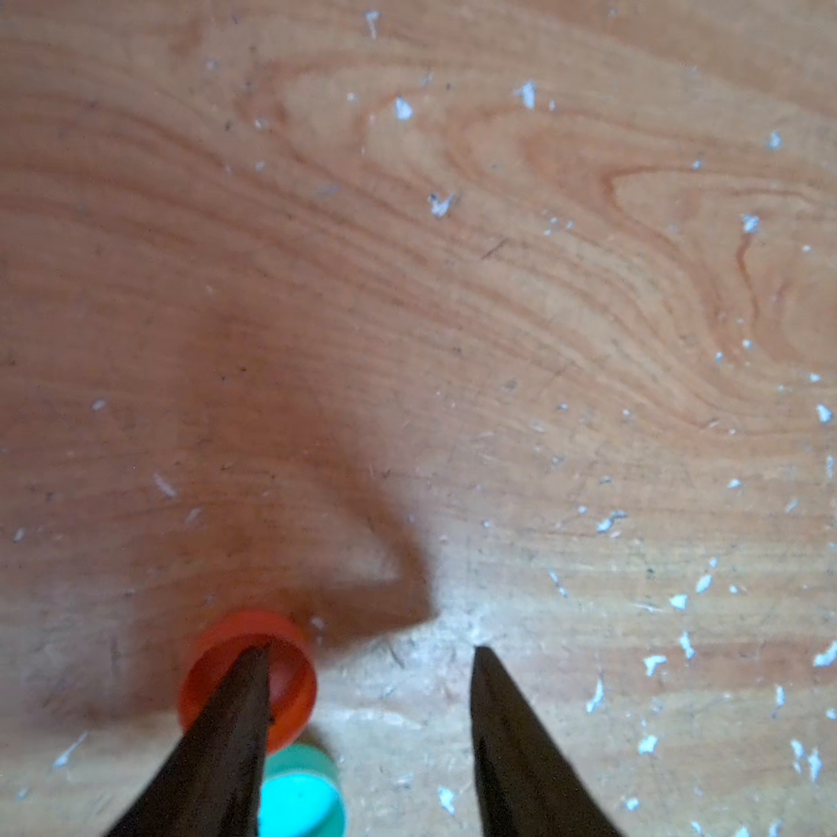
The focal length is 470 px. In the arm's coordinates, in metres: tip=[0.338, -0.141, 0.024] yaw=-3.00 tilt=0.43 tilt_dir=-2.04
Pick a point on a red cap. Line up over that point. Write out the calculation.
Red cap: at (290, 681)
Where the gripper would land: (353, 646)
Offset right in the picture: about -0.015 m
Offset up in the picture: about -0.003 m
Picture right, in the arm's axes = (cos(yaw), sin(yaw)) = (cos(-3.00), sin(-3.00)) = (-0.990, -0.141)
Picture up, in the arm's axes = (-sin(yaw), cos(yaw)) = (0.141, -0.990)
Move = offset right * picture right + offset up * picture up = -0.015 * (-0.990, -0.141) + (-0.003) * (0.141, -0.990) = (0.014, 0.005) m
New position = tip + move = (0.338, -0.141) + (0.014, 0.005) = (0.352, -0.136) m
Distance to move = sqrt(0.014^2 + 0.005^2) = 0.015 m
Lined up before moving (within 0.02 m)? 0.015 < 0.02, so yes
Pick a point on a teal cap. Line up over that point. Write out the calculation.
Teal cap: at (302, 794)
Where the gripper would land: (353, 646)
Offset right in the picture: about -0.013 m
Offset up in the picture: about -0.026 m
Picture right, in the arm's axes = (cos(yaw), sin(yaw)) = (cos(-3.00), sin(-3.00)) = (-0.990, -0.141)
Picture up, in the arm's axes = (-sin(yaw), cos(yaw)) = (0.141, -0.990)
Move = offset right * picture right + offset up * picture up = -0.013 * (-0.990, -0.141) + (-0.026) * (0.141, -0.990) = (0.009, 0.028) m
New position = tip + move = (0.338, -0.141) + (0.009, 0.028) = (0.347, -0.113) m
Distance to move = sqrt(0.009^2 + 0.028^2) = 0.029 m
Lined up before moving (within 0.02 m)? 0.029 >= 0.02, so no
